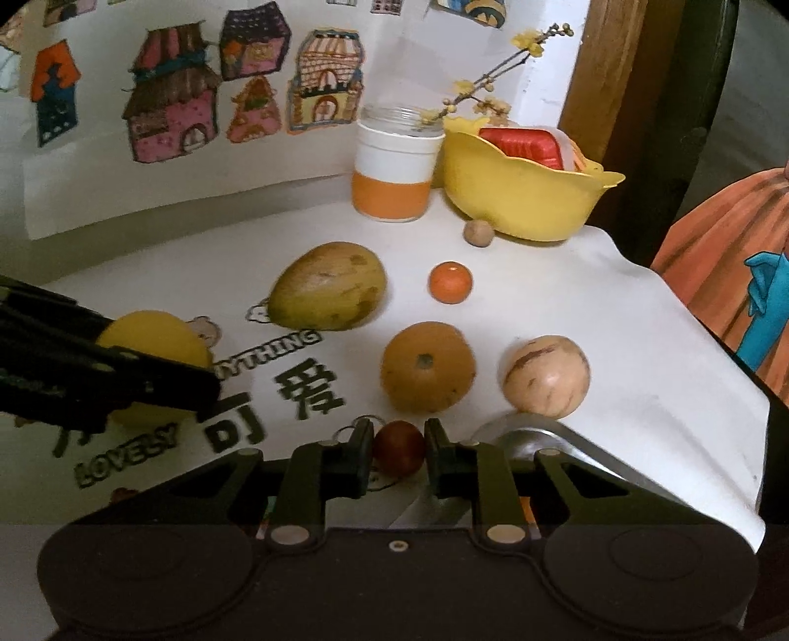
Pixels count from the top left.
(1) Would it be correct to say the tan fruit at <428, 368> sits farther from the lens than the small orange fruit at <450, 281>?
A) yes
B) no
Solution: B
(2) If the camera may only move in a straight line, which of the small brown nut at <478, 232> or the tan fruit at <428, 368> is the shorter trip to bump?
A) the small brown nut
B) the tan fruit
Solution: B
